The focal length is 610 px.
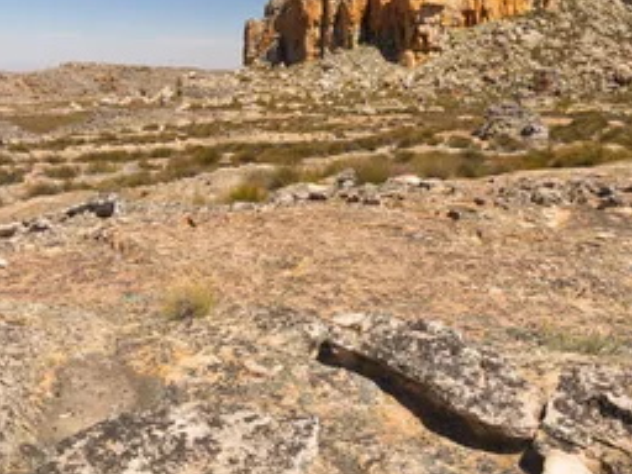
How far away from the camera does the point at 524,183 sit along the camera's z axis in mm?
14512

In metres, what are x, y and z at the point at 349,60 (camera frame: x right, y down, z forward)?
(3.60, -20.72, 69.82)

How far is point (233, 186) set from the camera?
54.9 ft

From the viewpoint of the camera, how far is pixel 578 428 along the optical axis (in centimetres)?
502

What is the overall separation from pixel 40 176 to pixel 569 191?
1750cm

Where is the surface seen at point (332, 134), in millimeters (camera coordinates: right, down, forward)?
(694, -5586, 32395)

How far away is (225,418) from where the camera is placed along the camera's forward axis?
434cm

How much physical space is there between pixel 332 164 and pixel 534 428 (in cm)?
1609

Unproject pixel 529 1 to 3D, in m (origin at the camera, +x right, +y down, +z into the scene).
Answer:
(26.32, -30.04, 77.91)

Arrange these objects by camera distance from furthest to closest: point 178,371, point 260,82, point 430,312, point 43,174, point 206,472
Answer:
point 260,82
point 43,174
point 430,312
point 178,371
point 206,472

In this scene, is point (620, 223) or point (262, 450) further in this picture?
point (620, 223)

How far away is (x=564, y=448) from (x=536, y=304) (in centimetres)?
307

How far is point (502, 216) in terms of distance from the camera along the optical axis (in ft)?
39.1

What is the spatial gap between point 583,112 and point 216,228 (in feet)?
107

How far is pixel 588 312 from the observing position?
7.71m

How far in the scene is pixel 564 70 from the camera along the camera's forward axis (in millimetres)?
63401

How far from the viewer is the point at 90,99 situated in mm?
64225

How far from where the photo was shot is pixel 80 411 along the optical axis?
5.11 meters

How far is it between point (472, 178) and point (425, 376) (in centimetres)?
1264

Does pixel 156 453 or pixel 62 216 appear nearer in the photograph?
pixel 156 453

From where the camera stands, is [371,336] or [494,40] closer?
[371,336]

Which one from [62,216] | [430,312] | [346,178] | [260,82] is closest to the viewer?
[430,312]

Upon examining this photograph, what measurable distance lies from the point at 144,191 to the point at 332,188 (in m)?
5.67
